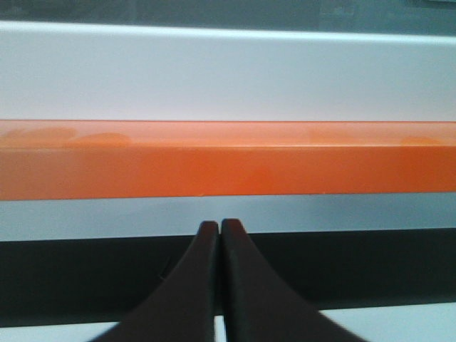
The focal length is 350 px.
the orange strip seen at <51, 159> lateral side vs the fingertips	Left
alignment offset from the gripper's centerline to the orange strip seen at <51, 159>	Left: 61 millimeters and up: 24 millimeters
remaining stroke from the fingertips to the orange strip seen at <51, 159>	19 millimeters
